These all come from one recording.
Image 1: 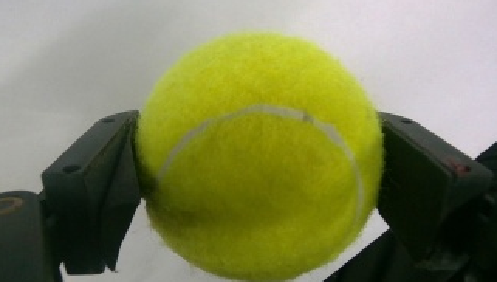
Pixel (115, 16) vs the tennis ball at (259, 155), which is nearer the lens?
tennis ball at (259, 155)

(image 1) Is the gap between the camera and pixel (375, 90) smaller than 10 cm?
No

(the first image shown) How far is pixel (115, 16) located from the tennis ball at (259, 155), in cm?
10.9

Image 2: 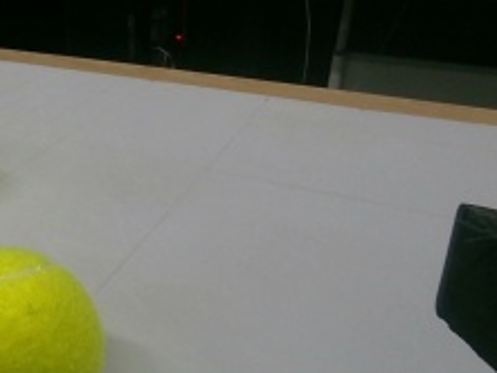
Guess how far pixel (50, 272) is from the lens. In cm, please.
14.2

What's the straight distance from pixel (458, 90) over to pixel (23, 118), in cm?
144.4

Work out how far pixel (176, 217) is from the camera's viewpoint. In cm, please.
27.8

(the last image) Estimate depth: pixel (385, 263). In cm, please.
25.8

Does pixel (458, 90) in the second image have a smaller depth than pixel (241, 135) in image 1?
No

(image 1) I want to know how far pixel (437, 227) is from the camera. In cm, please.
7.7

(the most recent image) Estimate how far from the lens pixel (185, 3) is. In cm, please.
187.2

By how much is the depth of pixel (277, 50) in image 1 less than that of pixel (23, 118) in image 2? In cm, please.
30.1

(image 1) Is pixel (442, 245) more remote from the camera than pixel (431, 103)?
No

